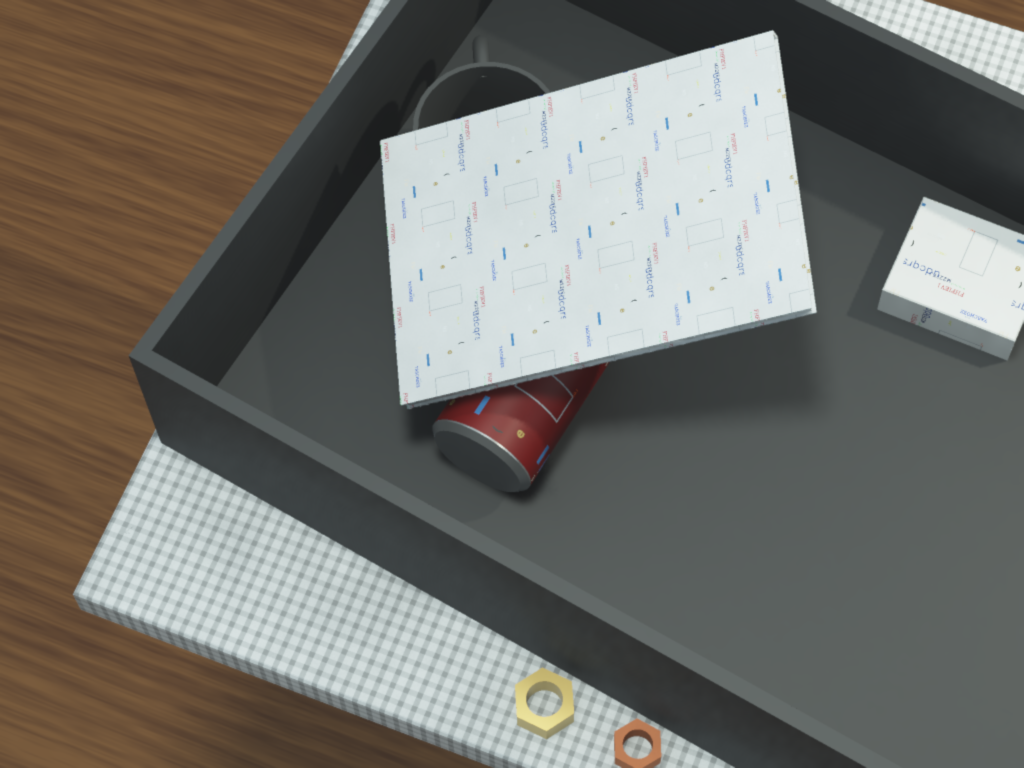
Input: The spot at <239, 163> further away than the nut seen at <547, 684>? (yes/no)
Output: Yes
Input: distance camera the box seen at <959, 279>
Roughly is fine.
Output: Roughly 5ft
Input: Which of the book seen at <595, 223> or the spot at <32, 517> is the shorter distance from the camera?
Output: The book seen at <595, 223>
Input: Checking: how far is the box seen at <959, 279> from the nut seen at <547, 684>? Roughly is fine.
Output: Roughly 1ft
Input: Estimate the camera's range to the spot at <982, 268>. Roughly is fine.
Output: Roughly 5ft
Input: In three-dimensional space, how far apart are the spot at <629, 576> and the spot at <982, 268>? Roughly is fine.
Output: Roughly 1ft
Input: How much distance separates the camera from the spot at <432, 73>? Roughly is fine.
Output: Roughly 5ft
Input: Please compute the straight-line distance between the spot at <432, 73> and the spot at <239, 163>. Roughly is fine.
Output: Roughly 3ft
